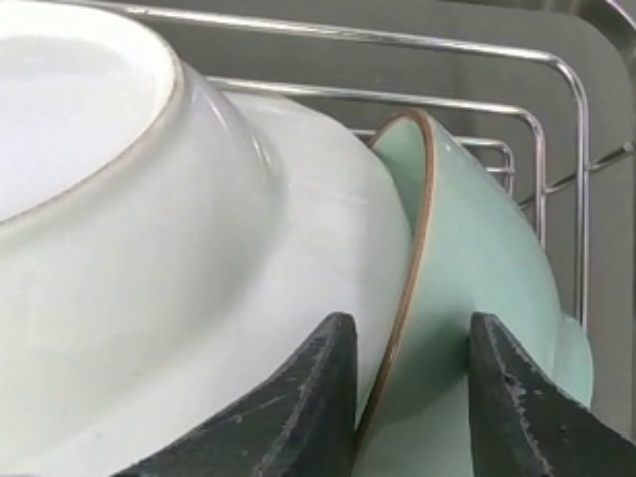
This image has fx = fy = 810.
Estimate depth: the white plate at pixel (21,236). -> 5.4 inches
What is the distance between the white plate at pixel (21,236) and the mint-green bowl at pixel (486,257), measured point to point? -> 3.2 inches
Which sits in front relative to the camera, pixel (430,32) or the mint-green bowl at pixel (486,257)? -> the mint-green bowl at pixel (486,257)
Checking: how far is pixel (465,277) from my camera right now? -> 5.9 inches
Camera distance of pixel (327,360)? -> 4.6 inches
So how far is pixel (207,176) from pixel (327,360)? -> 1.9 inches
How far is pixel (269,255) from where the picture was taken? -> 6.1 inches
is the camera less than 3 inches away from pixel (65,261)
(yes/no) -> no
